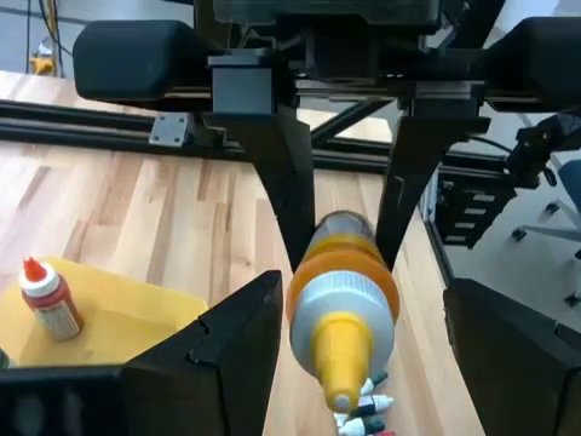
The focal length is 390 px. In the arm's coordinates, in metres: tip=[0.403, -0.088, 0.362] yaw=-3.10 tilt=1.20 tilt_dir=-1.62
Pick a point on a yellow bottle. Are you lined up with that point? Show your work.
Yellow bottle: at (344, 297)
Where the gripper would land if lowered straight down: (369, 290)
Error right in the image ≈ -0.009 m
Error up in the image ≈ -0.010 m
Image right, in the arm's axes = (cos(yaw), sin(yaw)) = (cos(-3.10), sin(-3.10)) = (-0.999, -0.042)
Image up, in the arm's axes = (-sin(yaw), cos(yaw)) = (0.042, -0.999)
Move = error right × image right + error up × image up = -0.009 × (-0.999, -0.042) + (-0.010) × (0.042, -0.999) = (0.009, 0.010) m
New position = tip + move = (0.403, -0.088) + (0.009, 0.010) = (0.412, -0.078) m
Length of the move = √(0.009² + 0.010²) = 0.013 m
Lined up (within 0.02 m)? 0.013 < 0.02, so yes
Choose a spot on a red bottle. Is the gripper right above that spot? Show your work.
Red bottle: at (42, 284)
Where the gripper would land if lowered straight down: (369, 290)
Error right in the image ≈ -0.222 m
Error up in the image ≈ 0.150 m
Image right, in the arm's axes = (cos(yaw), sin(yaw)) = (cos(-3.10), sin(-3.10)) = (-0.999, -0.042)
Image up, in the arm's axes = (-sin(yaw), cos(yaw)) = (0.042, -0.999)
Move = error right × image right + error up × image up = -0.222 × (-0.999, -0.042) + 0.150 × (0.042, -0.999) = (0.228, -0.141) m
New position = tip + move = (0.403, -0.088) + (0.228, -0.141) = (0.631, -0.229) m
Length of the move = √(0.228² + (-0.141)²) = 0.268 m
Lined up (within 0.02 m)? 0.268 ≥ 0.02, so no
